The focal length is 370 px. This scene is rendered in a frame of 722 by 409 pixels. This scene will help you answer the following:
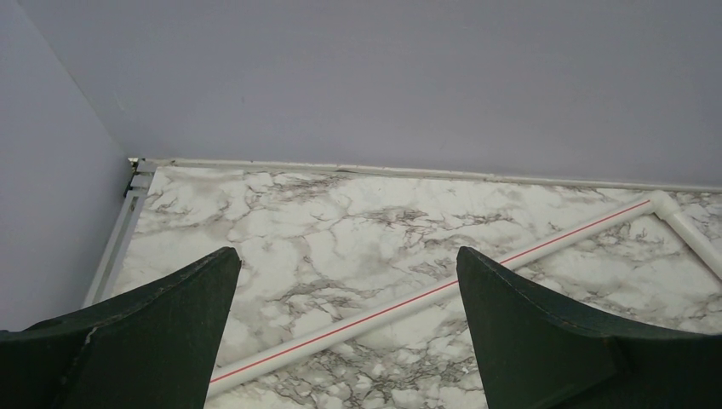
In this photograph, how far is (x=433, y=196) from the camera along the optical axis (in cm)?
61.2

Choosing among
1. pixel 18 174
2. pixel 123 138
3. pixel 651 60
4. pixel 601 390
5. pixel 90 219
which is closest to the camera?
pixel 601 390

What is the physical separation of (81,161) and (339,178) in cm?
36.7

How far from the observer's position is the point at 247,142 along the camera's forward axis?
585mm

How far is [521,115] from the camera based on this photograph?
53.6cm

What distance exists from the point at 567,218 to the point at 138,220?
0.682m

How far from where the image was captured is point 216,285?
4.93 inches

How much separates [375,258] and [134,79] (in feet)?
1.333

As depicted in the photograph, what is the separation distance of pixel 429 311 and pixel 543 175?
0.342m

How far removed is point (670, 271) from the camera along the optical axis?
577 millimetres

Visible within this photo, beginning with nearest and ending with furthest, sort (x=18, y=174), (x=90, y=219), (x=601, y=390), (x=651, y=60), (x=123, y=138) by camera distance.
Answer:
(x=601, y=390), (x=18, y=174), (x=651, y=60), (x=90, y=219), (x=123, y=138)

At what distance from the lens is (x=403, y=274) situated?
53.1 cm

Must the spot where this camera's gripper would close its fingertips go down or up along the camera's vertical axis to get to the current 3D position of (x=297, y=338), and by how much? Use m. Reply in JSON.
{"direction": "down", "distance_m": 0.141}

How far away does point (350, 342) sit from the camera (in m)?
0.473

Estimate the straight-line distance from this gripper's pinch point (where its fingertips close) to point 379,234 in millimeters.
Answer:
416

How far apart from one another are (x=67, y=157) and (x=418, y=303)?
0.502m

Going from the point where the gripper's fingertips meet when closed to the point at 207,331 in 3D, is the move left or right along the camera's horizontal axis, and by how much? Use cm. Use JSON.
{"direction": "left", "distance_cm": 4.3}

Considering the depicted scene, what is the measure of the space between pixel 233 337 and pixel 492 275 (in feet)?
1.412

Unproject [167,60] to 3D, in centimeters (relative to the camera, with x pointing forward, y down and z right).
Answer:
(45.8, -18.7, -24.8)

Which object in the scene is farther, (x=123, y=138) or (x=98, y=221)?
(x=123, y=138)

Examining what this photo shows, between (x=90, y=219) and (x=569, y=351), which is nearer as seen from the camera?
(x=569, y=351)

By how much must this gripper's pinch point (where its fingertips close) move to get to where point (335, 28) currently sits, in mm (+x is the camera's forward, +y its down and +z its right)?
(274, -227, -27)

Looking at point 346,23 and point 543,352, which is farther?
point 346,23

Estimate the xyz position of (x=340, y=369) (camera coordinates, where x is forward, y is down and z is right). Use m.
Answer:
(0.455, 0.199, -0.029)

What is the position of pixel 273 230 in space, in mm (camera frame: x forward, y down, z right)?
(550, 32, -135)

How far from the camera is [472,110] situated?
1.737 ft

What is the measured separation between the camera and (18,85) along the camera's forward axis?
0.401 metres
